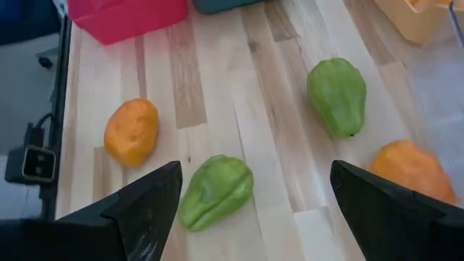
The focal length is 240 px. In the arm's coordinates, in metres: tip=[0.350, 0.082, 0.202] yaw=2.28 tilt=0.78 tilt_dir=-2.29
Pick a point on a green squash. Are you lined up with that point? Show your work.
Green squash: at (337, 90)
Where the gripper would land if it went straight down: (266, 213)
Offset right in the picture ≈ 0.094 m
Offset up in the picture ≈ 0.137 m
Picture right, in the arm's axes = (cos(yaw), sin(yaw)) = (cos(2.28), sin(2.28)) = (-0.651, 0.759)
Picture up, in the arm's axes = (-sin(yaw), cos(yaw)) = (-0.759, -0.651)
Move = offset right · picture right + offset up · picture up = 0.094 · (-0.651, 0.759) + 0.137 · (-0.759, -0.651) = (-0.165, -0.018) m
Target = tip + move = (0.350, 0.082) + (-0.165, -0.018) = (0.185, 0.064) m
Distance to move = √((-0.165)² + (-0.018)²) = 0.166 m
Lined up (within 0.02 m)? 0.166 ≥ 0.02, so no
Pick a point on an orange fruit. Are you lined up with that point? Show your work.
Orange fruit: at (131, 130)
Where the gripper would land if it went straight down: (266, 213)
Offset right in the picture ≈ -0.163 m
Offset up in the picture ≈ 0.094 m
Picture right, in the arm's axes = (cos(yaw), sin(yaw)) = (cos(2.28), sin(2.28)) = (-0.651, 0.759)
Picture up, in the arm's axes = (-sin(yaw), cos(yaw)) = (-0.759, -0.651)
Move = offset right · picture right + offset up · picture up = -0.163 · (-0.651, 0.759) + 0.094 · (-0.759, -0.651) = (0.035, -0.185) m
Target = tip + move = (0.350, 0.082) + (0.035, -0.185) = (0.385, -0.103) m
Distance to move = √(0.035² + (-0.185)²) = 0.188 m
Lined up (within 0.02 m)? 0.188 ≥ 0.02, so no
